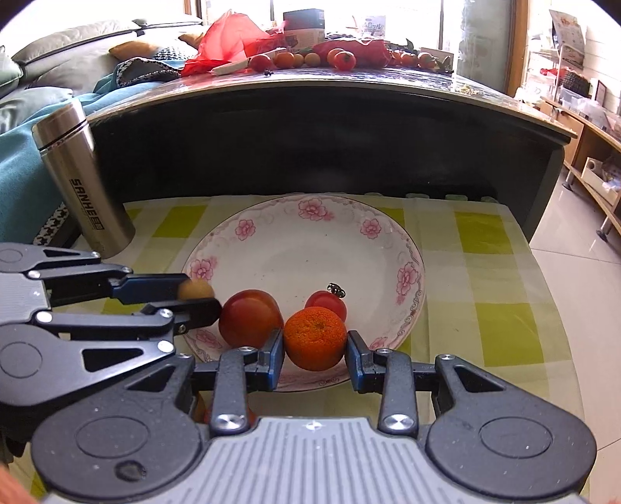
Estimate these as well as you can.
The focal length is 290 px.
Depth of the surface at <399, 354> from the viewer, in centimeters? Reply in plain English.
Seen from the camera, the surface at <399, 354> lies at a depth of 9.6 cm.
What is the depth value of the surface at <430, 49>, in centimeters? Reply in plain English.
The surface at <430, 49> is at a depth of 51.1 cm.
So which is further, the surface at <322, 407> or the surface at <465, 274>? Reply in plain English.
Of the surface at <322, 407> and the surface at <465, 274>, the more distant from the viewpoint is the surface at <465, 274>.
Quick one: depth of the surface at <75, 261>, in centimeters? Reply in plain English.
The range from the camera to the surface at <75, 261> is 13.0 cm.
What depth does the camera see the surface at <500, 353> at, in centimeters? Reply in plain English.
Along the camera's viewing axis, the surface at <500, 353> is 17.4 cm out.
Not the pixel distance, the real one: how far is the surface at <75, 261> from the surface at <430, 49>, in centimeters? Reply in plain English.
The distance of the surface at <75, 261> from the surface at <430, 49> is about 78.0 cm.
